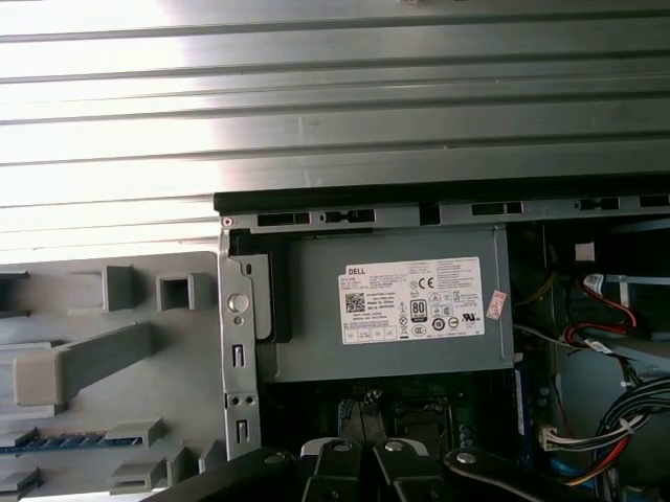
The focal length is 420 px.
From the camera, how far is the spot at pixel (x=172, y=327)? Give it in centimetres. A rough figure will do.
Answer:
Around 37cm.
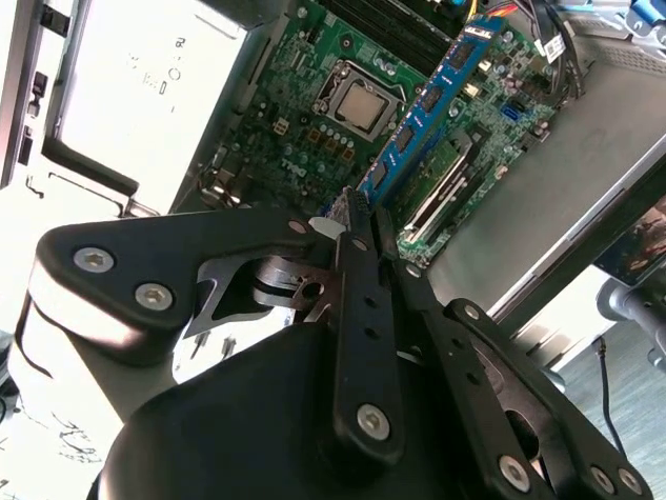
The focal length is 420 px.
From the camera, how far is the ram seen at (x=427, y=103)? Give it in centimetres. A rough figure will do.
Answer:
Around 17cm.
